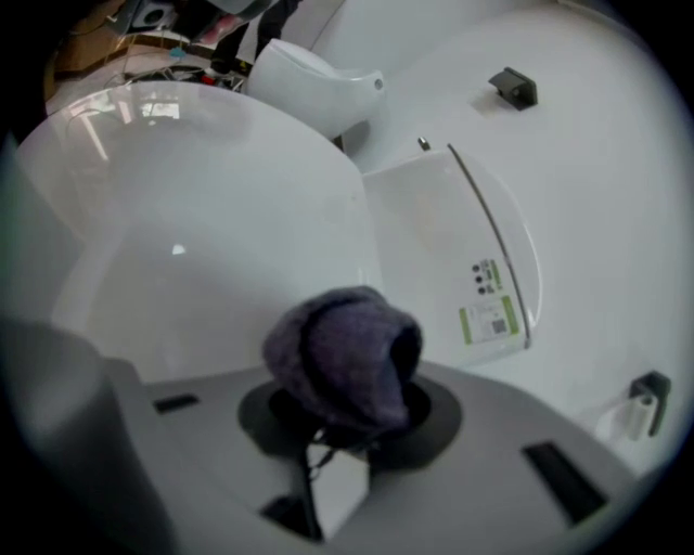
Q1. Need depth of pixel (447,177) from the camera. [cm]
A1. 22.4 centimeters

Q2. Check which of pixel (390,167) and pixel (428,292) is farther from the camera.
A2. pixel (390,167)

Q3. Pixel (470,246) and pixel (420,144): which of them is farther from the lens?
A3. pixel (420,144)

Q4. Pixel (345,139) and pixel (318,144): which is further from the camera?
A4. pixel (345,139)

